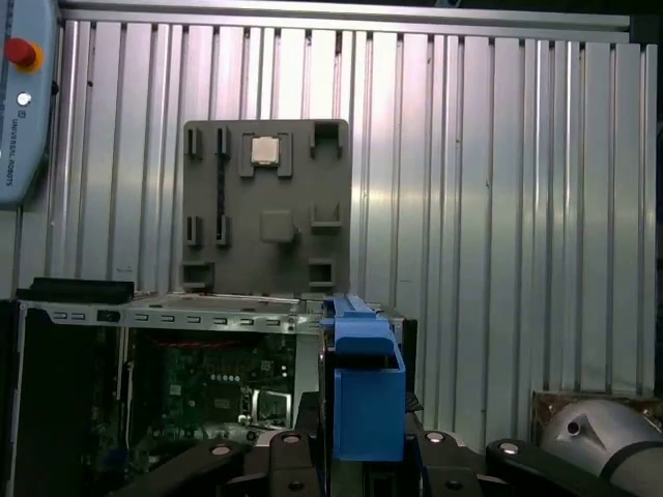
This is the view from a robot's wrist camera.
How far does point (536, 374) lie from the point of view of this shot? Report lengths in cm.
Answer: The range from the camera to point (536, 374) is 51.8 cm.
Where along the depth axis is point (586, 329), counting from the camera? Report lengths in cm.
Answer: Point (586, 329) has a depth from the camera of 52.1 cm.
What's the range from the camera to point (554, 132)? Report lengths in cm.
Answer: From where the picture was taken, point (554, 132) is about 53.2 cm away.
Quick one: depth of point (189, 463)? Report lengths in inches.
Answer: The z-distance from the camera to point (189, 463) is 4.0 in.
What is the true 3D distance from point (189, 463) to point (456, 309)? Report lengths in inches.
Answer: A string stretched from point (189, 463) to point (456, 309) would measure 18.2 in.
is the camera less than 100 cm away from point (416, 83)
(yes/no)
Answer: yes
